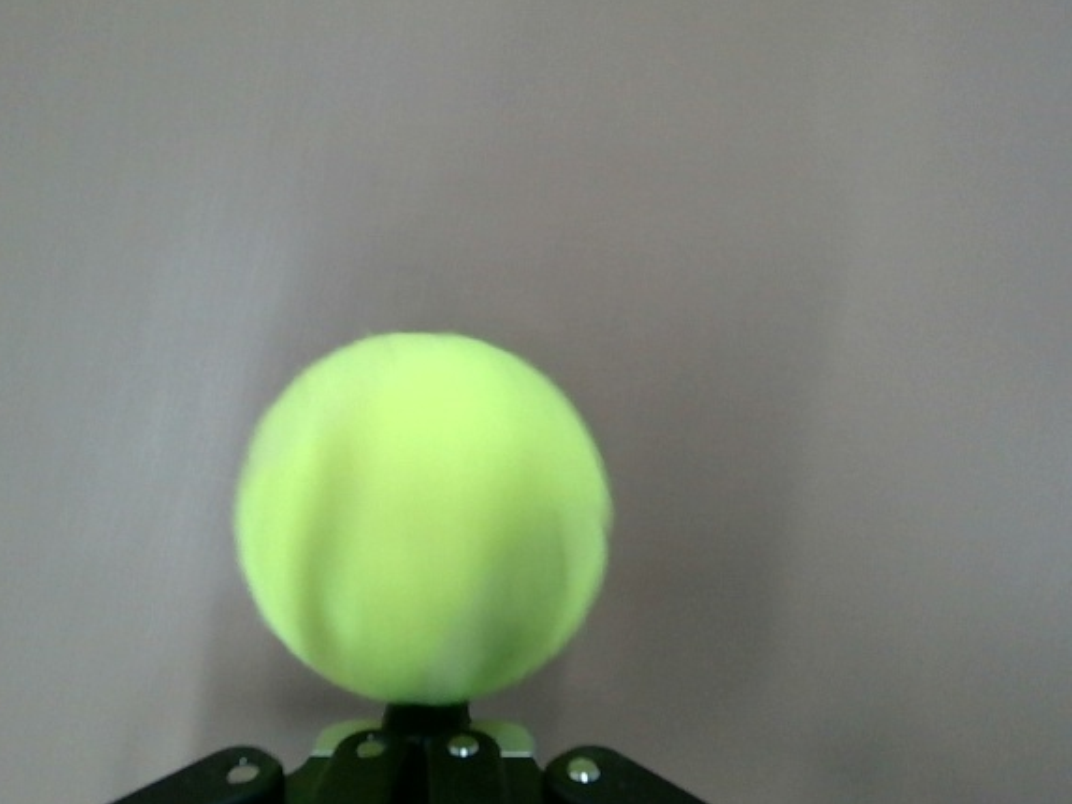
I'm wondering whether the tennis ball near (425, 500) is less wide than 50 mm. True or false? false
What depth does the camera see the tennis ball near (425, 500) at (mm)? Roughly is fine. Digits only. 137
